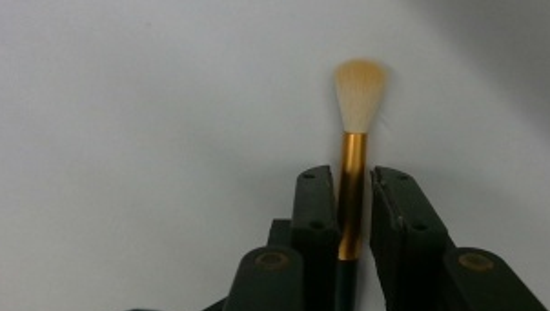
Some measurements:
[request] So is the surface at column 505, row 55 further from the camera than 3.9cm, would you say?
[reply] Yes.
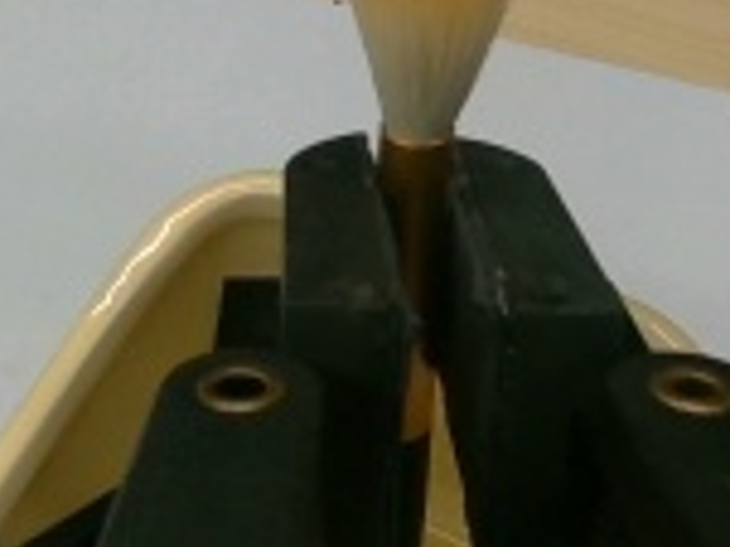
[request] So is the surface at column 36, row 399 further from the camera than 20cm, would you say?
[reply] No.
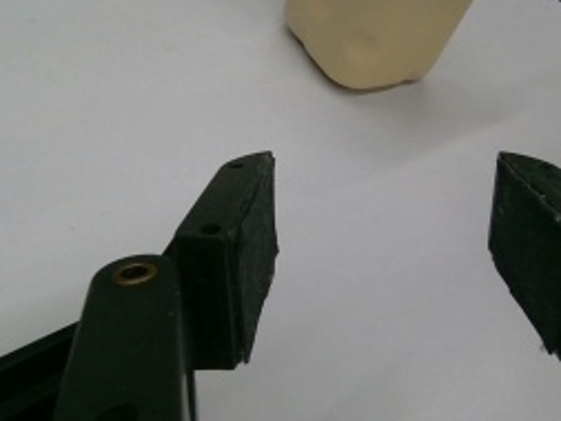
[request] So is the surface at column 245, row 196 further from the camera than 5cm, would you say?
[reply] Yes.
